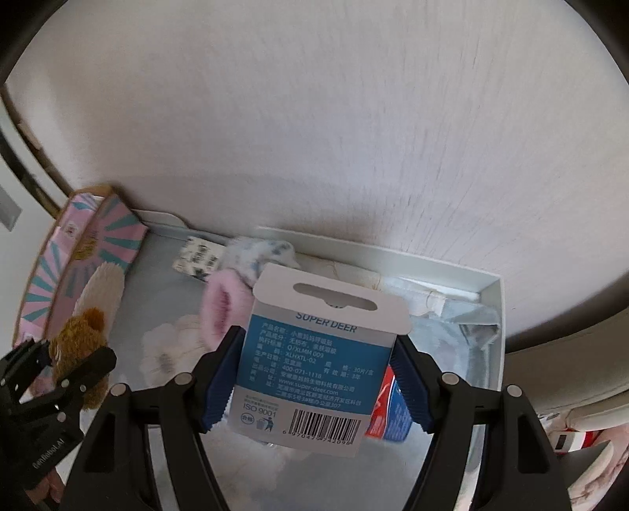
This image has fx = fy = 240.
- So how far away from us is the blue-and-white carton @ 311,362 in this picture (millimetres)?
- Approx. 94 millimetres.
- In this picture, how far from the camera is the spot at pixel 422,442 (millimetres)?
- Approx. 191 millimetres.
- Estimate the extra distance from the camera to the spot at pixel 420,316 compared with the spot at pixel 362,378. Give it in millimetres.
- Approx. 163 millimetres.
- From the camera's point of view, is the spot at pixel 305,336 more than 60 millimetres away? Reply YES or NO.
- YES.
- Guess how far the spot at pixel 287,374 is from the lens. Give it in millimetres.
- Approx. 92 millimetres.
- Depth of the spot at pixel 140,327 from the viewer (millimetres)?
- Approx. 296 millimetres.
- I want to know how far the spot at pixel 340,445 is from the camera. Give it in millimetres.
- Approx. 88 millimetres.
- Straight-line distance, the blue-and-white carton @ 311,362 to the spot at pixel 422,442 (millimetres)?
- Approx. 213 millimetres.
